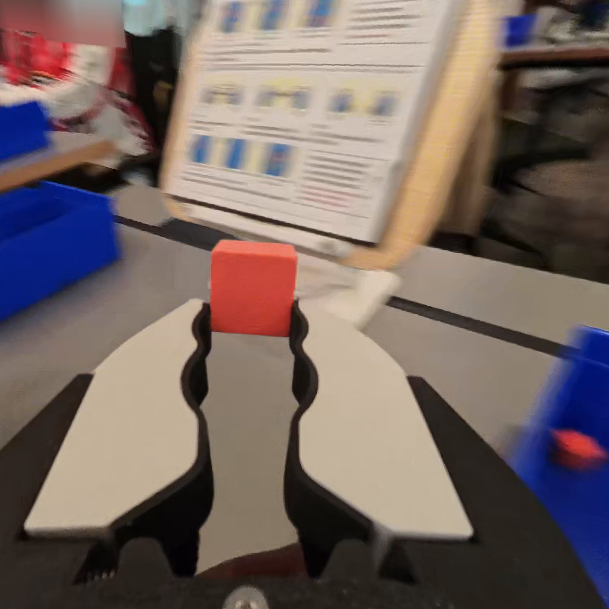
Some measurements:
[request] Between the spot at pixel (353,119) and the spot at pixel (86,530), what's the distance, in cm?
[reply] 41.0 centimeters
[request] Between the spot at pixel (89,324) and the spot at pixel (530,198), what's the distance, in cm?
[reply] 280.8 centimeters
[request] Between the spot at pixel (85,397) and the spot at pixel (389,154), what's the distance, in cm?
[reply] 36.4 centimeters
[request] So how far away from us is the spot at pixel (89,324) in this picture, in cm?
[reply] 51.3 centimeters
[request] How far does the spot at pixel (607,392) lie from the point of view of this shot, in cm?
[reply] 34.4 centimeters
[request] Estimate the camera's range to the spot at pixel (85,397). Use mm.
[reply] 79 millimeters
